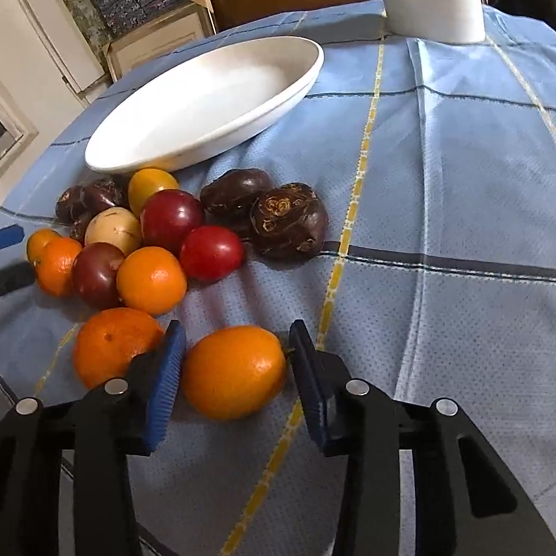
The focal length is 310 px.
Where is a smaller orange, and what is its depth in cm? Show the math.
Position in the image: (151, 279)
Edges: (135, 250), (165, 312)
Span in pixels = √((165 - 135)² + (312 - 250)²) = 69 px
Physical span ≈ 3.4 cm
Distance = focal length · physical span / span in pixels = 310 · 3.4 / 69 = 15.3 cm
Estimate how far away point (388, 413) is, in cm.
6.2
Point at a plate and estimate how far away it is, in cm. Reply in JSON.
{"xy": [220, 97], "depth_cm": 29.9}
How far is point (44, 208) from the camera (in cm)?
34.3
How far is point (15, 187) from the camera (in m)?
0.465
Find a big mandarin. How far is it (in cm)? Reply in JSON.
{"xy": [235, 369], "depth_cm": 9.9}
